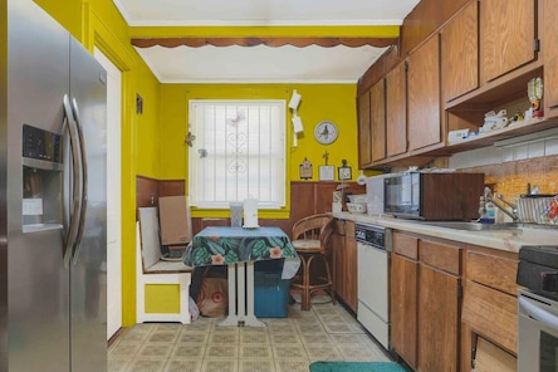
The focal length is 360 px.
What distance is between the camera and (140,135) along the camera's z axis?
11.6 ft

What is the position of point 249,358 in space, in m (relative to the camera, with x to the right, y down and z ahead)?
(-0.22, 1.27, 2.56)

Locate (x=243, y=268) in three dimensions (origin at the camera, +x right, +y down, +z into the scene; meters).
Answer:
(-0.35, 0.78, 3.36)

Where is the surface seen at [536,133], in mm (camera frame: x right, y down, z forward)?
(1468, -292, 2342)

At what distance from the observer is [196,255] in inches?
121

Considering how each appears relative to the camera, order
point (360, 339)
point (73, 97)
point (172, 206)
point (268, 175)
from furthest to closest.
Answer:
point (268, 175), point (172, 206), point (360, 339), point (73, 97)

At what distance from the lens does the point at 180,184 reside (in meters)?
4.48

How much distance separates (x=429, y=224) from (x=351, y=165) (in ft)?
7.73

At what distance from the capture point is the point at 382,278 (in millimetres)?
2848

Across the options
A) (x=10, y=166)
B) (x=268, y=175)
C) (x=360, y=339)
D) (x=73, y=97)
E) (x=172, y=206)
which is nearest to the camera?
(x=10, y=166)

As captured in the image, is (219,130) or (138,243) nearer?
(138,243)

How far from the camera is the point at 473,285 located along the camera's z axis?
71.9 inches

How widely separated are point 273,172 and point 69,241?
3.36 m

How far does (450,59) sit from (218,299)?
2.82 meters

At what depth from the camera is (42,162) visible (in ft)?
4.46

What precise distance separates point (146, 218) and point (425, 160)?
108 inches

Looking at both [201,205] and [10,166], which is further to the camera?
[201,205]

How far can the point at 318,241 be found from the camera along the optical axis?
4235mm

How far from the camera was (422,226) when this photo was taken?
2.32 meters

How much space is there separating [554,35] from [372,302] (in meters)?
2.07

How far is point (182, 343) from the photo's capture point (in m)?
2.76

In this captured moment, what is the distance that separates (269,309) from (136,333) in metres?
1.29
